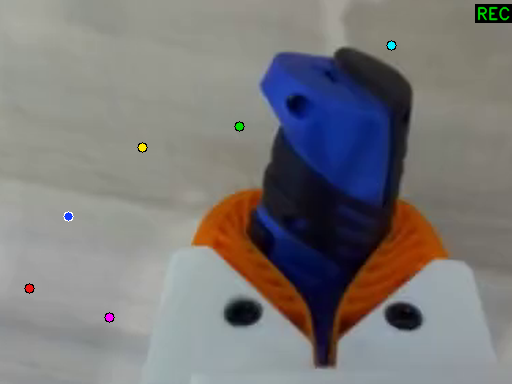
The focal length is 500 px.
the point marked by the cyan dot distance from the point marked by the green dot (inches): 3.5
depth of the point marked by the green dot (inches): 10.7
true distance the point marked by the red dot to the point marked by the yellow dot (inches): 5.3
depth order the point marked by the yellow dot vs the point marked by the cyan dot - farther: point marked by the yellow dot
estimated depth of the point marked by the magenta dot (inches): 13.5
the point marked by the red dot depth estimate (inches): 13.4
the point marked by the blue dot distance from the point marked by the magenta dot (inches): 3.0
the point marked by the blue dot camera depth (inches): 12.3
